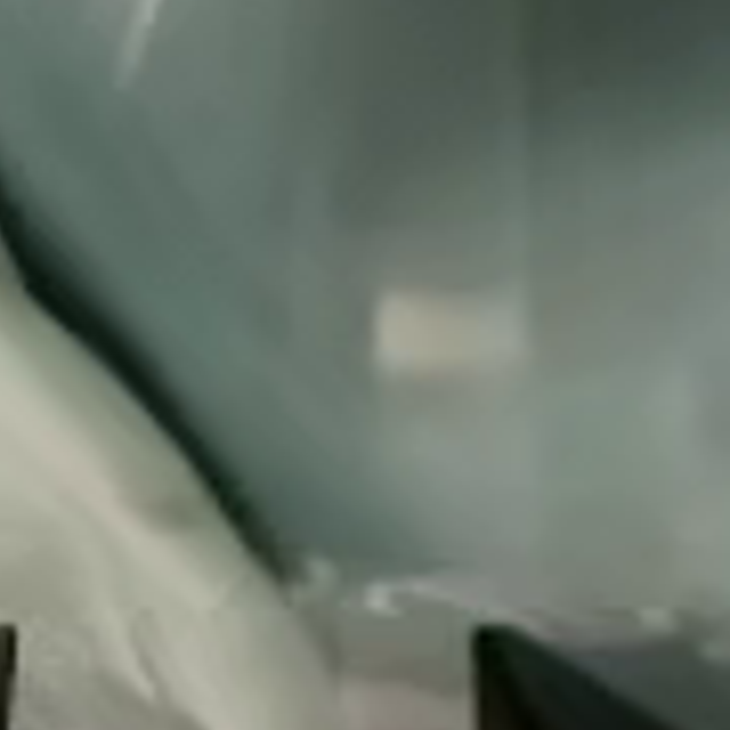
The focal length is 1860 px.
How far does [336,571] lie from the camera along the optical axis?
0.948 feet

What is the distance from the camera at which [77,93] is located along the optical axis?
0.213 m

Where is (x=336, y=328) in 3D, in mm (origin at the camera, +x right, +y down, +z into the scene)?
(-4, -5, 236)

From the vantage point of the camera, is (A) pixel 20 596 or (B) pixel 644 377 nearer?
(B) pixel 644 377

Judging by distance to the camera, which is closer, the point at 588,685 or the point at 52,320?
the point at 588,685

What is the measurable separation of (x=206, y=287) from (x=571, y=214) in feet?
0.177

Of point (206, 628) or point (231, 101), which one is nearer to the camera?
point (231, 101)

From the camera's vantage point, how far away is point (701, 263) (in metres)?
0.206

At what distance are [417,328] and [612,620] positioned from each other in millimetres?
67

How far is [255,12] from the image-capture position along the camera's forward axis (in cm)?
19.4

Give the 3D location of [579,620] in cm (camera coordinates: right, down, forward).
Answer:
(3.1, 3.8, 27.8)

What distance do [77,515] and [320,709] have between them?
0.207ft

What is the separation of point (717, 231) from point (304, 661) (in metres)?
0.142

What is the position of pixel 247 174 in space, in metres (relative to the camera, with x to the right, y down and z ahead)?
(-0.014, -0.022, 0.216)

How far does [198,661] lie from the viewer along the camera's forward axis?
0.330 m

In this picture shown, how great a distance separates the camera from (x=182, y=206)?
0.224m

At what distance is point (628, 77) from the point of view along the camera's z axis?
7.34 inches

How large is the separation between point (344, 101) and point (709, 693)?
0.413 feet

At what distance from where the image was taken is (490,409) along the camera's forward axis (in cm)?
24.1

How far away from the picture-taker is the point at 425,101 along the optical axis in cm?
19.7

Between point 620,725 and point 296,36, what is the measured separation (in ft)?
0.255
